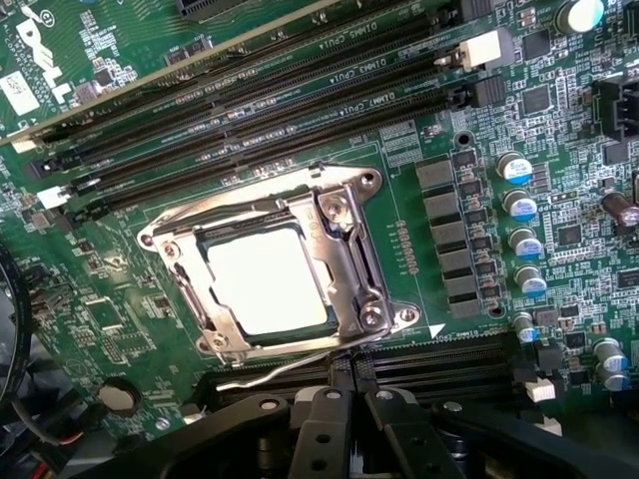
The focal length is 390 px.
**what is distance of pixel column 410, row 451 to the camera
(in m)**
About 0.077 m

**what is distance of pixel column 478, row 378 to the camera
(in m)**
About 0.155 m

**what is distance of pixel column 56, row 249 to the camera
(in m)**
About 0.175 m

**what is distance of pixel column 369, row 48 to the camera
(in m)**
About 0.115 m

